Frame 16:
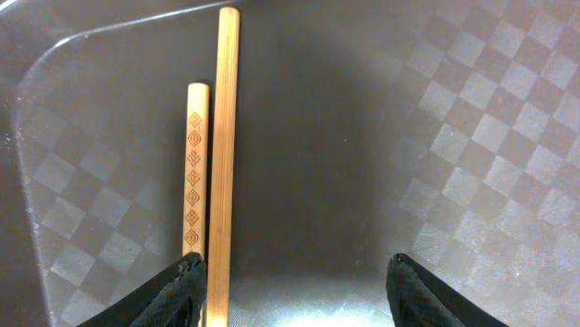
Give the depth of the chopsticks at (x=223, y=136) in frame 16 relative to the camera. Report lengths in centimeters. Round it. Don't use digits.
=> Eleven centimetres
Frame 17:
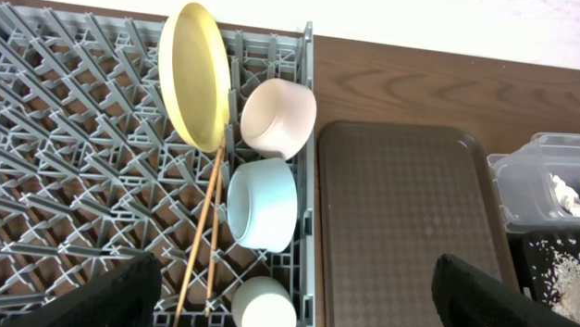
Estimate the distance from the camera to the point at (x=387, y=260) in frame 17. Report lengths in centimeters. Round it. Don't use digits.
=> Forty-five centimetres
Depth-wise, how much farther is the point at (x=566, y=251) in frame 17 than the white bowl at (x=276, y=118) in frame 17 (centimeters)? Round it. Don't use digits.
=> Eleven centimetres
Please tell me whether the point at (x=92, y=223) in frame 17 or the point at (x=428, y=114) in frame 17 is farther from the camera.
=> The point at (x=428, y=114) in frame 17
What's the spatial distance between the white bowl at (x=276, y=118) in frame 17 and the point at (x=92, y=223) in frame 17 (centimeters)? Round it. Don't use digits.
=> Twenty-eight centimetres
